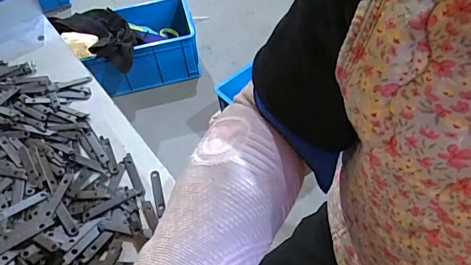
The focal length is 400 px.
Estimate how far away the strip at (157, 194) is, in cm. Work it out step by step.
Endpoints: (153, 170), (161, 216)
True size ≈ 4.3 cm
Size in the image = √((161 − 153)² + (216 − 170)²) = 47 px
Depth = focal length × true size ÷ size in the image = 400 × 4.3 ÷ 47 = 36.6 cm
